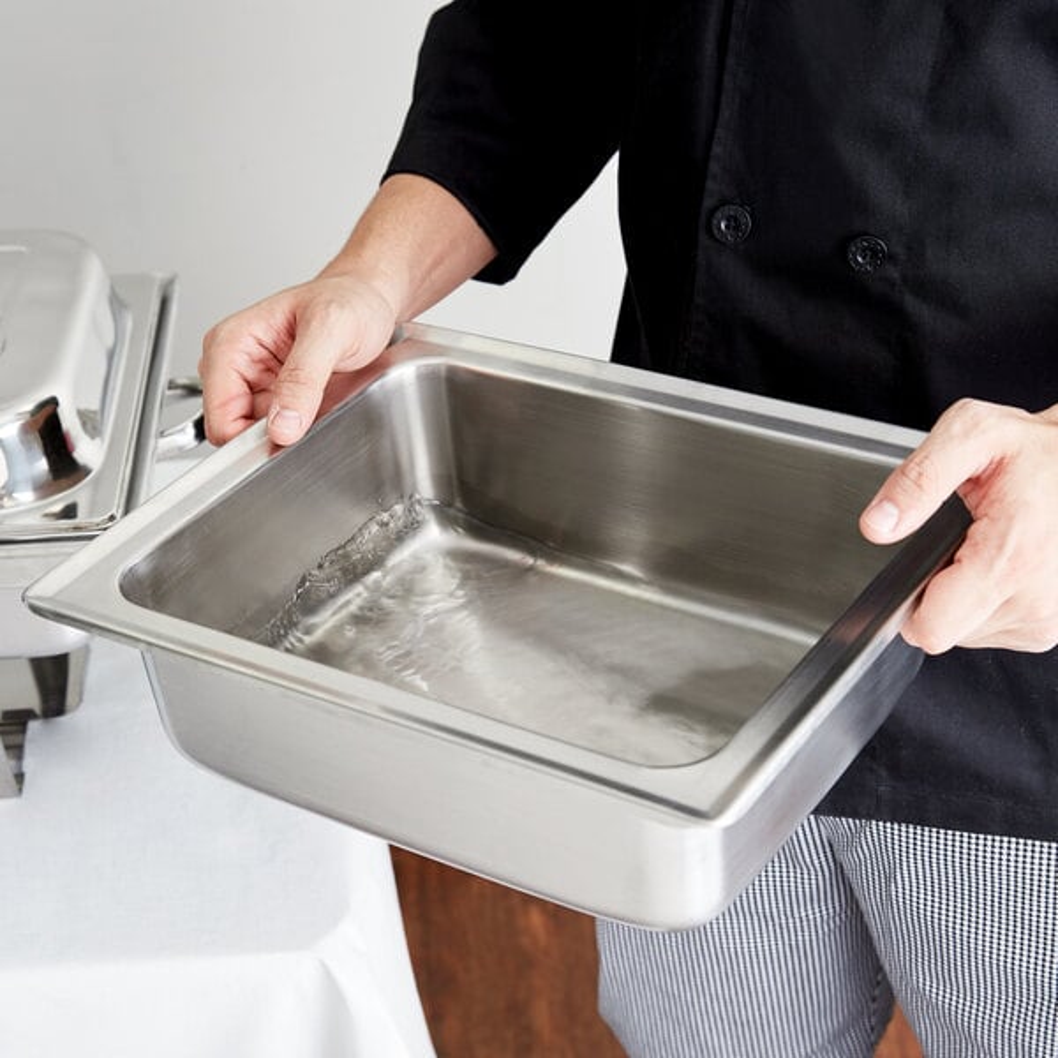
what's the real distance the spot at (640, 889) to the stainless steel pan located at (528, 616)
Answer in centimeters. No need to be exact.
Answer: 27 cm.
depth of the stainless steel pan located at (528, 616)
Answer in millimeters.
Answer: 1061 mm.
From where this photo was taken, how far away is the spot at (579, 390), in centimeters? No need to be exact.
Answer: 103 cm.
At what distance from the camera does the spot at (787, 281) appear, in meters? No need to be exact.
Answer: 1.05 m.
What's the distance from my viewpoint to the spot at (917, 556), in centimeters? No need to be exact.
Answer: 90 cm.
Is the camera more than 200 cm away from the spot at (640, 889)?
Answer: No.
